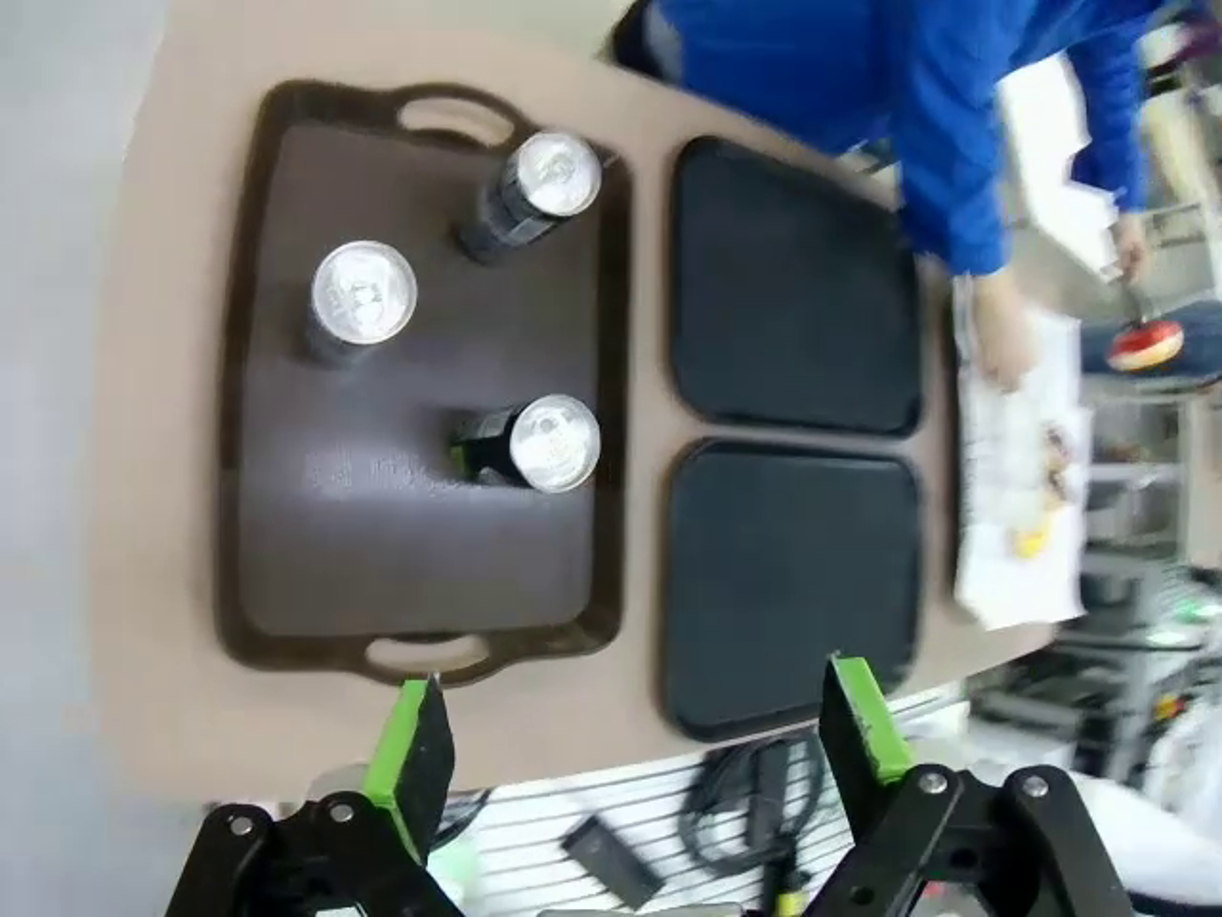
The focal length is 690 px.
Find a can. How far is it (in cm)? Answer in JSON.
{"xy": [541, 444], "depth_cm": 36.7}
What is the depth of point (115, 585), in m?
0.355
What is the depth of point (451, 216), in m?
0.463
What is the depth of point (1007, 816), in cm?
8.2
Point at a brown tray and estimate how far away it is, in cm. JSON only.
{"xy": [354, 535], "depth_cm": 43.2}
